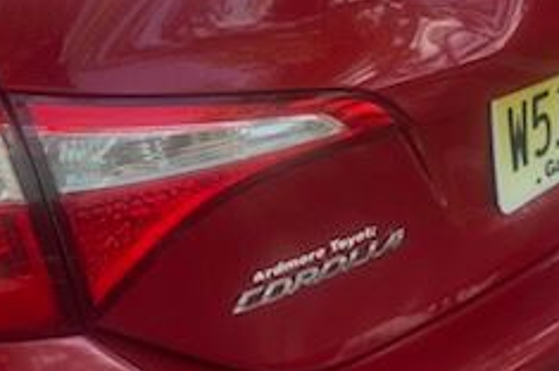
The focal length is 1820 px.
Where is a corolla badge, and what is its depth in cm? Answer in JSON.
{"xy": [317, 267], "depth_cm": 175.8}
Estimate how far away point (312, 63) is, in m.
1.683
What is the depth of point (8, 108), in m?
1.605
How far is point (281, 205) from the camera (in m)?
1.705
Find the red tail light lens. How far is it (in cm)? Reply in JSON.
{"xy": [170, 165], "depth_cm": 165.0}
